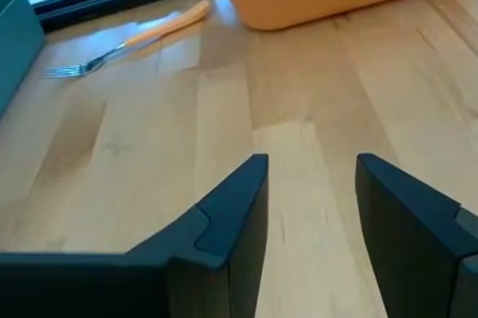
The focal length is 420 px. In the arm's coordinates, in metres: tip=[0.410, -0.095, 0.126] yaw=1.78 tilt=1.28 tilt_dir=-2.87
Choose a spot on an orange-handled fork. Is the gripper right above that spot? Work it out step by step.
Orange-handled fork: pixel (135, 40)
Spot straight below the gripper: below the picture
Error right in the picture ≈ -0.199 m
Error up in the picture ≈ 0.348 m
Picture right, in the arm's axes = (cos(yaw), sin(yaw)) = (cos(1.78), sin(1.78)) = (-0.208, 0.978)
Picture up, in the arm's axes = (-sin(yaw), cos(yaw)) = (-0.978, -0.208)
Move = error right × picture right + error up × picture up = -0.199 × (-0.208, 0.978) + 0.348 × (-0.978, -0.208) = (-0.299, -0.267) m
Goal = tip + move = (0.410, -0.095) + (-0.299, -0.267) = (0.111, -0.362) m
Length of the move = √((-0.299)² + (-0.267)²) = 0.401 m
Lined up (within 0.02 m)? 0.401 ≥ 0.02, so no
